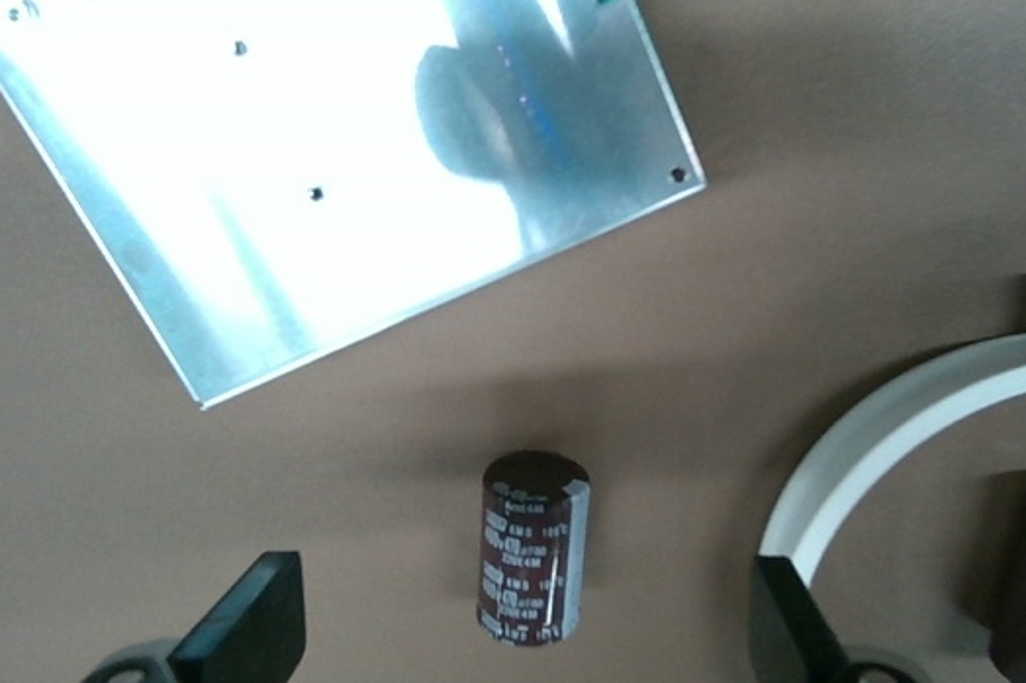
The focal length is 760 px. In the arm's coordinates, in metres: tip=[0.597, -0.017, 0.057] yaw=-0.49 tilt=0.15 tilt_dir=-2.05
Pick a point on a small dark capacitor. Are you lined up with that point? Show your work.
Small dark capacitor: at (531, 548)
Where the gripper would land: (534, 514)
Offset right in the picture ~ -0.002 m
Offset up in the picture ~ -0.010 m
Picture right, in the arm's axes = (cos(yaw), sin(yaw)) = (cos(-0.49), sin(-0.49)) = (0.882, -0.471)
Picture up, in the arm's axes = (-sin(yaw), cos(yaw)) = (0.471, 0.882)
Move = offset right * picture right + offset up * picture up = -0.002 * (0.882, -0.471) + (-0.010) * (0.471, 0.882) = (-0.006, -0.008) m
Goal = tip + move = (0.597, -0.017) + (-0.006, -0.008) = (0.591, -0.025) m
Distance to move = sqrt((-0.006)**2 + (-0.008)**2) = 0.010 m
Lined up (within 0.02 m)? 0.010 < 0.02, so yes
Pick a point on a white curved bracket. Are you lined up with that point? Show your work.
White curved bracket: at (921, 406)
Where the gripper would land: (534, 514)
Offset right in the picture ~ 0.102 m
Offset up in the picture ~ 0.026 m
Picture right, in the arm's axes = (cos(yaw), sin(yaw)) = (cos(-0.49), sin(-0.49)) = (0.882, -0.471)
Picture up, in the arm's axes = (-sin(yaw), cos(yaw)) = (0.471, 0.882)
Move = offset right * picture right + offset up * picture up = 0.102 * (0.882, -0.471) + 0.026 * (0.471, 0.882) = (0.102, -0.025) m
Goal = tip + move = (0.597, -0.017) + (0.102, -0.025) = (0.699, -0.042) m
Distance to move = sqrt(0.102**2 + (-0.025)**2) = 0.105 m
Lined up (within 0.02 m)? 0.105 >= 0.02, so no
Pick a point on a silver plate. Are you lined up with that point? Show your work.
Silver plate: at (333, 96)
Where the gripper would land: (534, 514)
Offset right in the picture ~ -0.039 m
Offset up in the picture ~ 0.106 m
Picture right, in the arm's axes = (cos(yaw), sin(yaw)) = (cos(-0.49), sin(-0.49)) = (0.882, -0.471)
Picture up, in the arm's axes = (-sin(yaw), cos(yaw)) = (0.471, 0.882)
Move = offset right * picture right + offset up * picture up = -0.039 * (0.882, -0.471) + 0.106 * (0.471, 0.882) = (0.016, 0.112) m
Goal = tip + move = (0.597, -0.017) + (0.016, 0.112) = (0.613, 0.095) m
Distance to move = sqrt(0.016**2 + 0.112**2) = 0.113 m
Lined up (within 0.02 m)? 0.113 >= 0.02, so no
